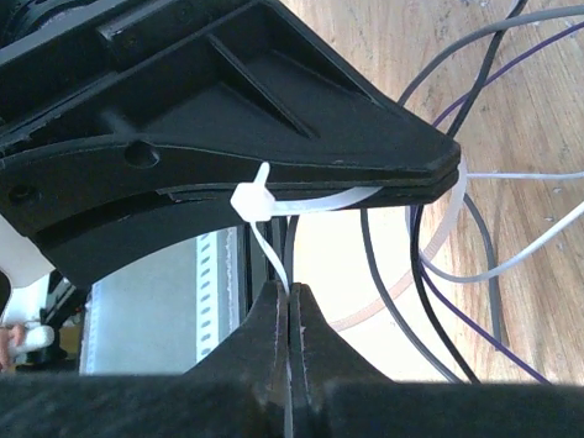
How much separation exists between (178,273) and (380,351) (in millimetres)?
271

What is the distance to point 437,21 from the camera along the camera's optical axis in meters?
0.247

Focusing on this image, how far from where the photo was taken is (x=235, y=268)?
366mm

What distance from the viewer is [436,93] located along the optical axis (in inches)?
9.36

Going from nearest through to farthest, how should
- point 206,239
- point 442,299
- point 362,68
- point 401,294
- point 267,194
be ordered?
point 267,194, point 442,299, point 401,294, point 362,68, point 206,239

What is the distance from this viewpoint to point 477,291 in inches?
7.78

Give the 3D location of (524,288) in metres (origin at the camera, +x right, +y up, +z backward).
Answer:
(0.088, -0.026, -0.181)

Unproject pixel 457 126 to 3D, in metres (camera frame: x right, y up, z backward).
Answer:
(0.070, 0.039, -0.203)

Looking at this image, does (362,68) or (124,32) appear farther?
(362,68)

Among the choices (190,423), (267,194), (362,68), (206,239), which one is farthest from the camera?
(206,239)

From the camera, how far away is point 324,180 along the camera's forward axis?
128 millimetres

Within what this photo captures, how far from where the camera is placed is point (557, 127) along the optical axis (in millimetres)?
183

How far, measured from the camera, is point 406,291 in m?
0.228

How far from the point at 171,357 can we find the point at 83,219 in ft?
1.051

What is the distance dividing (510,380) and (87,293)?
0.690 m

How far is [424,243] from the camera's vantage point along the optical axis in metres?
0.225

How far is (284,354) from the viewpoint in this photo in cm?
8.8

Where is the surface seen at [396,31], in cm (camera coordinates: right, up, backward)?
(5.9, 10.5, -27.2)

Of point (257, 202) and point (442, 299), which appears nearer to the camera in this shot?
point (257, 202)

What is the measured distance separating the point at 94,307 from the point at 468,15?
0.642 meters

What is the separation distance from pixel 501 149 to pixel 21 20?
0.636 ft

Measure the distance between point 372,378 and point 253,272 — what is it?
275mm
